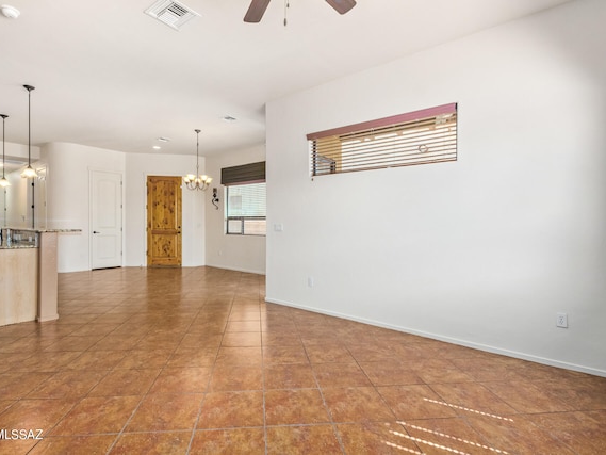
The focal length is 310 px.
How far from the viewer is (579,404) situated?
2.00 meters

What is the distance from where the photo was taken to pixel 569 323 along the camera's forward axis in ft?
8.05

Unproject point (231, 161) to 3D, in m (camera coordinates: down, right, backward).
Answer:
(-1.57, -1.70, -7.24)

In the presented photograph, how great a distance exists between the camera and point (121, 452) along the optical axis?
1.47 meters

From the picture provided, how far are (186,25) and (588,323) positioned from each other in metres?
3.98

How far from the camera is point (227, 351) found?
2.68m

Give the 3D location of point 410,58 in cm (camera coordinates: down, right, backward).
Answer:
(-172, 108, -316)

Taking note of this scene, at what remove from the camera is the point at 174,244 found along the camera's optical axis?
7.56 meters

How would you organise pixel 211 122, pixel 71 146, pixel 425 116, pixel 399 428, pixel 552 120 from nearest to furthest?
pixel 399 428, pixel 552 120, pixel 425 116, pixel 211 122, pixel 71 146

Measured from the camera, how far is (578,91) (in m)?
2.41

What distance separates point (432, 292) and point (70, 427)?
2937 millimetres

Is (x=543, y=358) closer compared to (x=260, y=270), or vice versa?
(x=543, y=358)

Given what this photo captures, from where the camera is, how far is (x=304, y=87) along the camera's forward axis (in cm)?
387

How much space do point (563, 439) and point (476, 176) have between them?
1.96m

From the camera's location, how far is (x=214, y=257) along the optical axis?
768cm

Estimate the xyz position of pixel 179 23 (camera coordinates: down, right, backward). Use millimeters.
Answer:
(-1720, -1049, -2569)

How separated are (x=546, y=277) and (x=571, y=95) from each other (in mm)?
1422

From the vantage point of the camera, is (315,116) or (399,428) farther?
(315,116)

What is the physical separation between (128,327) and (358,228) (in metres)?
2.72

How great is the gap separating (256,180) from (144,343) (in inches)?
174

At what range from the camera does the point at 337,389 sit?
2.09m

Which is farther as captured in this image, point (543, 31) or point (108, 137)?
point (108, 137)

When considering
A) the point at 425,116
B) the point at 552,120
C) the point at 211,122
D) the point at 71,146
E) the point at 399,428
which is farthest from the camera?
the point at 71,146
